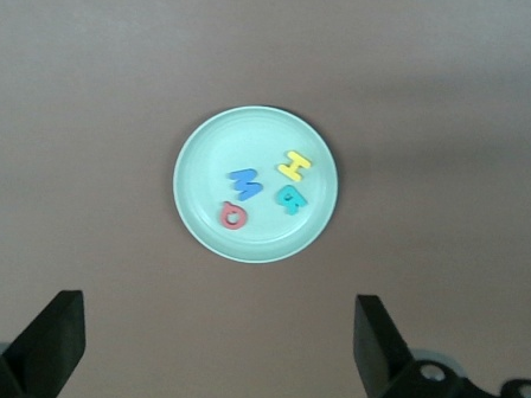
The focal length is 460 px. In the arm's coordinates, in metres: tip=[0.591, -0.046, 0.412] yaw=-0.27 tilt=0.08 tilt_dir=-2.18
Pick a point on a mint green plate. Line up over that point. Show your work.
Mint green plate: pixel (251, 139)
Going straight down, the gripper lands at: (249, 141)
Error right in the picture ≈ 0.003 m
Error up in the picture ≈ 0.004 m
Picture right, in the arm's axes = (cos(yaw), sin(yaw)) = (cos(-0.27), sin(-0.27)) = (0.964, -0.267)
Picture up, in the arm's axes = (-sin(yaw), cos(yaw)) = (0.267, 0.964)
Move = error right · picture right + error up · picture up = 0.003 · (0.964, -0.267) + 0.004 · (0.267, 0.964) = (0.004, 0.003) m
Target = tip + move = (0.591, -0.046) + (0.004, 0.003) = (0.595, -0.043) m
Length of the move = √(0.004² + 0.003²) = 0.005 m
Lined up before the move (within 0.02 m)? 0.005 < 0.02, so yes
